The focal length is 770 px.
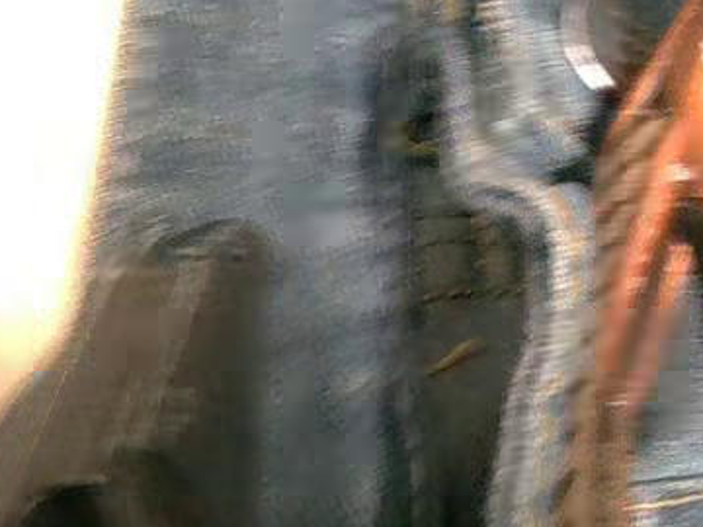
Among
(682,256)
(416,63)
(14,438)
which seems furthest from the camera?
(416,63)

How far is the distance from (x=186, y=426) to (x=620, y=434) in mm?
48

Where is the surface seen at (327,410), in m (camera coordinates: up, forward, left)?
(-0.019, 0.099, 0.003)

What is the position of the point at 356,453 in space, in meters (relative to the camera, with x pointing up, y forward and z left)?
(-0.024, 0.100, -0.001)

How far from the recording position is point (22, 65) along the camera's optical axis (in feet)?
0.327

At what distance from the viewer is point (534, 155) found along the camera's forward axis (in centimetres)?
10.3

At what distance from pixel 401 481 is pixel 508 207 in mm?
38

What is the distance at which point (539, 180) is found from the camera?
3.96 inches

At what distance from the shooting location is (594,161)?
0.341 ft

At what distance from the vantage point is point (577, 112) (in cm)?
10.7

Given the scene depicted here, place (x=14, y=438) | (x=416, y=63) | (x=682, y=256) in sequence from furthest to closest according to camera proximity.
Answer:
(x=416, y=63)
(x=682, y=256)
(x=14, y=438)

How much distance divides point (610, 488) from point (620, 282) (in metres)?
0.025

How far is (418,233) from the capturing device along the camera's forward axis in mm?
112

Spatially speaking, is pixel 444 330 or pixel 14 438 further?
pixel 444 330

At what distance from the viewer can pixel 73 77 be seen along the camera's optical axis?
10.0 centimetres

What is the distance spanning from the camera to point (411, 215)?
0.112m

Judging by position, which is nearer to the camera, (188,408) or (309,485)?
(188,408)

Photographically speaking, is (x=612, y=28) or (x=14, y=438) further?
(x=612, y=28)

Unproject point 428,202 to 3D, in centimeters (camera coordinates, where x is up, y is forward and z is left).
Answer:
(0.9, 11.3, -1.1)

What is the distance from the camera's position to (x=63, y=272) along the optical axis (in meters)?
0.092

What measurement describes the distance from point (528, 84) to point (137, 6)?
2.18 inches

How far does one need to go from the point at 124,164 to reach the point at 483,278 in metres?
0.051
